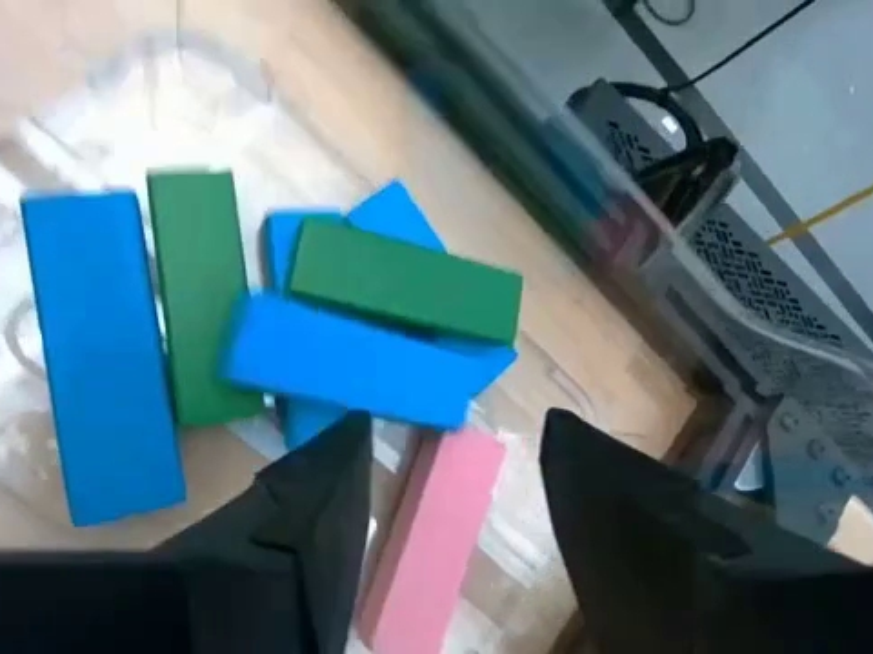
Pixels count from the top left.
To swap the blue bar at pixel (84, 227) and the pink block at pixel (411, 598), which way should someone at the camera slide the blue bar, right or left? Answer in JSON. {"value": "right"}
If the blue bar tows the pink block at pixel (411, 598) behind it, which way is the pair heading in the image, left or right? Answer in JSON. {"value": "left"}
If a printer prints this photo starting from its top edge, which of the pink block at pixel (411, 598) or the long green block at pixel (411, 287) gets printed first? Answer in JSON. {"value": "the long green block"}
